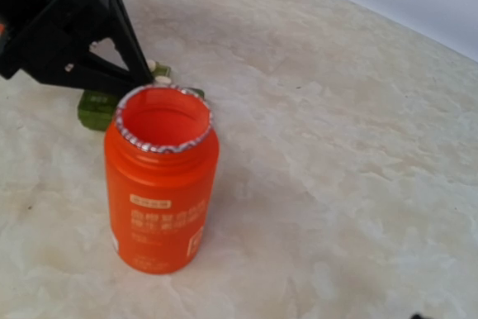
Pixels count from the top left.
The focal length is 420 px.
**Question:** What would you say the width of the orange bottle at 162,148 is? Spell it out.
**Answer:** Two inches.

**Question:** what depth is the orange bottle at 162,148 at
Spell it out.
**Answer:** Seven inches.

